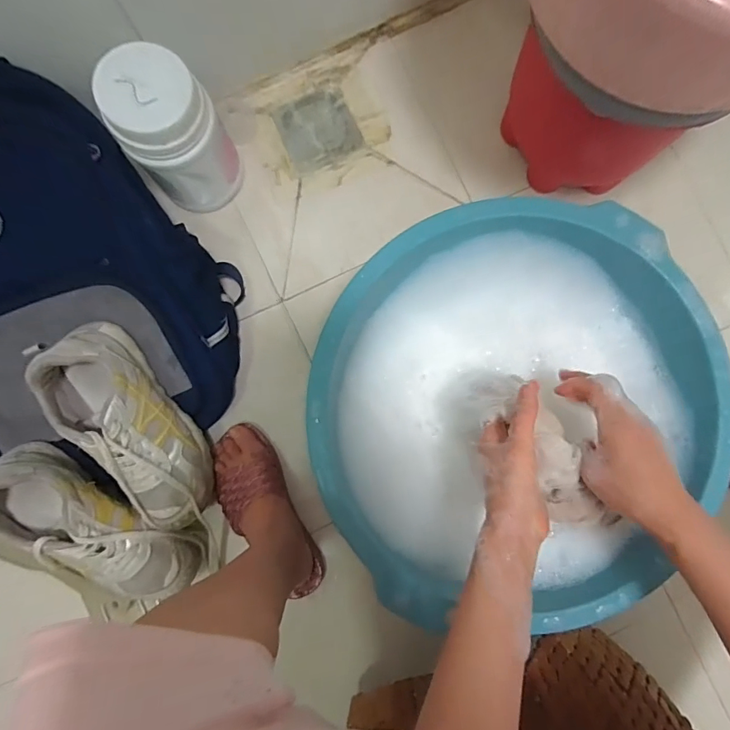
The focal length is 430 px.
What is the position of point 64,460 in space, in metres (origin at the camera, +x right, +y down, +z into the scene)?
(-0.355, 0.117, 0.529)

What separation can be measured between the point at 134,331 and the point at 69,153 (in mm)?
192

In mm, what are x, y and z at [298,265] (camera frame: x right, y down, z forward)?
(-90, -135, 620)

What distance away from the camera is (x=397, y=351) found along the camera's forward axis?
1.509 ft

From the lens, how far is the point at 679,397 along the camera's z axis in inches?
16.57

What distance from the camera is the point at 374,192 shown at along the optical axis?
24.85 inches

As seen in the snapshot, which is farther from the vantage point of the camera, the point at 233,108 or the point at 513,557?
the point at 233,108

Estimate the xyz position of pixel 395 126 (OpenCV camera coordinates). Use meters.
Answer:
(0.045, -0.332, 0.634)

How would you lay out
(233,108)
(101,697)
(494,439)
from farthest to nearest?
1. (233,108)
2. (494,439)
3. (101,697)

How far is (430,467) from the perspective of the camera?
436 millimetres

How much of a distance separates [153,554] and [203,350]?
24.8 centimetres

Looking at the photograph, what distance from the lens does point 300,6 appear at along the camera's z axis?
2.066ft

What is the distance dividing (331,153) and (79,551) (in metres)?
0.586

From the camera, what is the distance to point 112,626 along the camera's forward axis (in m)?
0.193

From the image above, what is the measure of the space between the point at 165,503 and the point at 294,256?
0.357m

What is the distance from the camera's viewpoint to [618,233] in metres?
0.411

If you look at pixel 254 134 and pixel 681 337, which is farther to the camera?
pixel 254 134

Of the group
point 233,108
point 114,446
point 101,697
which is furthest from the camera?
point 233,108

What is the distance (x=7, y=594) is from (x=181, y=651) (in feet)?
2.101

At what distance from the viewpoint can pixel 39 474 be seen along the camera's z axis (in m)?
0.475

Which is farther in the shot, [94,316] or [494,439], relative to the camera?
[94,316]

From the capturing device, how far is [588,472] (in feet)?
1.136

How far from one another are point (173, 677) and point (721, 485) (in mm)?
455
